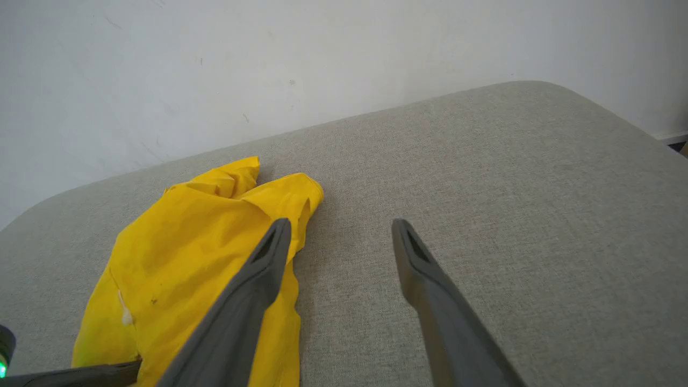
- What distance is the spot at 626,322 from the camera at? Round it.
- It's about 15 cm away.
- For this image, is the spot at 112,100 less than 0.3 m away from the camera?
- no
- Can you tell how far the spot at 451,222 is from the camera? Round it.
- Looks like 23 cm.
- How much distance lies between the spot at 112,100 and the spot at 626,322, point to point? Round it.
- About 81 cm.
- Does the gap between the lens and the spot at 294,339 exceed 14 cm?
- yes
